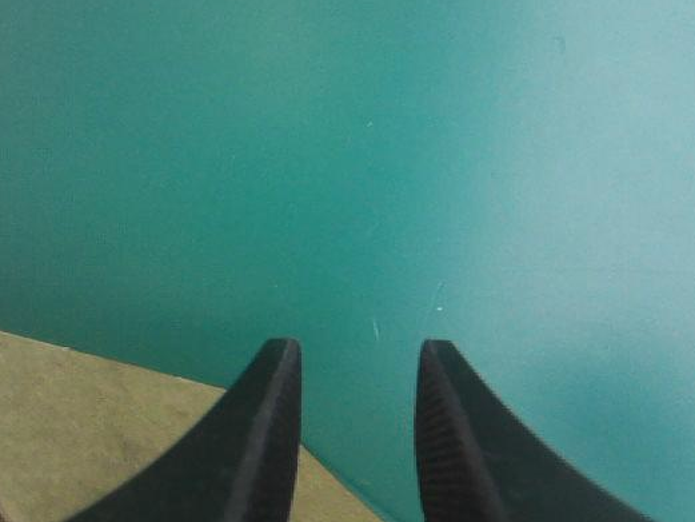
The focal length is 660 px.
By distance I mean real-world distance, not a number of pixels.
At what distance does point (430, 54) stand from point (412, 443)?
0.180 m

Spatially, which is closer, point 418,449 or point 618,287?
point 418,449

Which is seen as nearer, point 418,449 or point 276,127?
point 418,449

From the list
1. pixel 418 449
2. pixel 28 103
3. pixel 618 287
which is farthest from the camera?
pixel 28 103

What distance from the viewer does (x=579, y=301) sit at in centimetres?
27.2

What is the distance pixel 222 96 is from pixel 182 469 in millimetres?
304

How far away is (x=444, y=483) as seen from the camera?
0.318 feet

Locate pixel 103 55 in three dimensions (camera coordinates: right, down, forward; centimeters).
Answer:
(-14.8, -12.5, 39.5)

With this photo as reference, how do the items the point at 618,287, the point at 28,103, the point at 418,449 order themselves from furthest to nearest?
the point at 28,103
the point at 618,287
the point at 418,449

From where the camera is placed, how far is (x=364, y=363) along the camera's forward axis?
0.301 meters

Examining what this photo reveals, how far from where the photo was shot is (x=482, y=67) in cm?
30.4

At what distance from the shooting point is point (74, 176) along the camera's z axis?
38.6 cm

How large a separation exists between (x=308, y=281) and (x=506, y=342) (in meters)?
0.096

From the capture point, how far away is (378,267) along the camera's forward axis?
0.306 meters

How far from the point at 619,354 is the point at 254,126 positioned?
0.678 feet

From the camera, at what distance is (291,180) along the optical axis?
1.085ft

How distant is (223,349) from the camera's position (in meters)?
0.329

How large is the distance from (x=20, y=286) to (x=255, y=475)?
355 millimetres

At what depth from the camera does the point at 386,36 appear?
12.79 inches

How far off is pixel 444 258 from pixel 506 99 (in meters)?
0.078

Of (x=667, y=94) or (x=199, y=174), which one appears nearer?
(x=667, y=94)

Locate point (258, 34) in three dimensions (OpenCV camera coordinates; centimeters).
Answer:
(-4.9, -12.4, 35.5)

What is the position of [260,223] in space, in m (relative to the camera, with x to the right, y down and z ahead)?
(-0.044, -0.019, 0.333)
